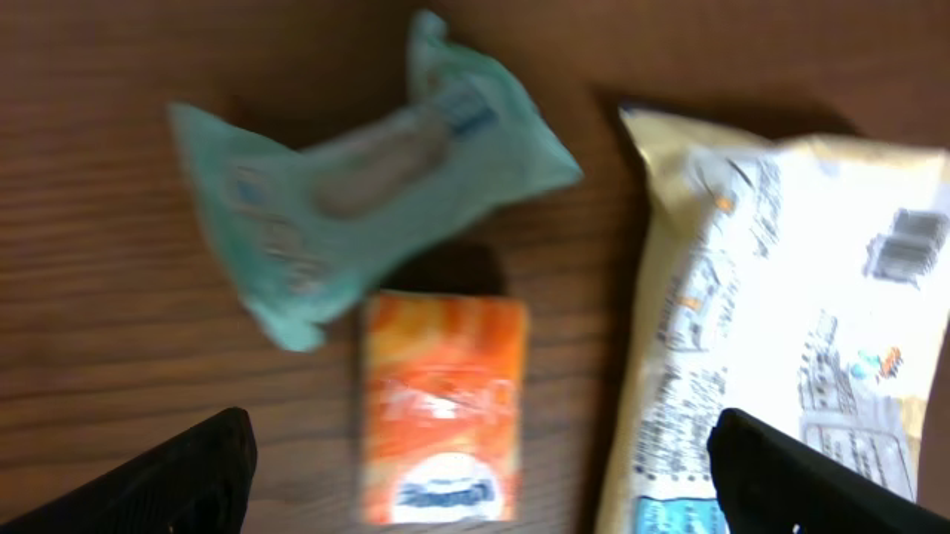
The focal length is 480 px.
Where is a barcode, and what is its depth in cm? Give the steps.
Location: (906, 251)
Edge pixels: (900, 282), (913, 211)
Apparent size = sqrt((913 - 900)**2 + (282 - 211)**2) = 72 px
Actual size ~ 2.4 cm
Depth = focal length * actual size / apparent size = 480 * 2.4 / 72 = 16.0 cm
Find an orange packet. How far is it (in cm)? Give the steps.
Location: (443, 364)
Edge pixels: (366, 406), (518, 414)
Apparent size = sqrt((518 - 366)**2 + (414 - 406)**2) = 152 px
Actual size ~ 4.9 cm
Depth = focal length * actual size / apparent size = 480 * 4.9 / 152 = 15.5 cm
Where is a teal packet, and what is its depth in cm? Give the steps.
Location: (318, 214)
Edge pixels: (213, 245), (498, 63)
Apparent size = sqrt((498 - 213)**2 + (245 - 63)**2) = 338 px
Actual size ~ 10.3 cm
Depth = focal length * actual size / apparent size = 480 * 10.3 / 338 = 14.6 cm
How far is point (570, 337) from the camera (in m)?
0.189
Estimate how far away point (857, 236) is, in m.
0.156
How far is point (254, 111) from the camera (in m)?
0.172
